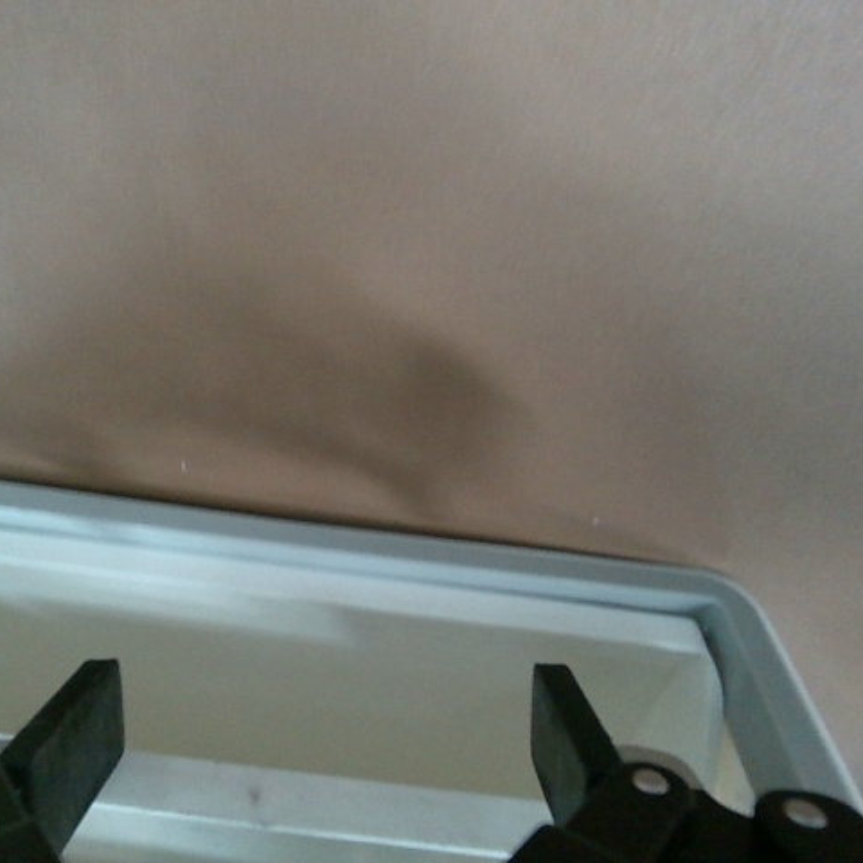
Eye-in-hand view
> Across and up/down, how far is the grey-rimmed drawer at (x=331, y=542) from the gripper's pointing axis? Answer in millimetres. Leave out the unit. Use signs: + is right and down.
(-1, -28)
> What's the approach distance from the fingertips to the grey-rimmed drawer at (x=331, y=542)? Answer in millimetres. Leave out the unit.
46
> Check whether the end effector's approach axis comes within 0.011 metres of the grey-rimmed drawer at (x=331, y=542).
No
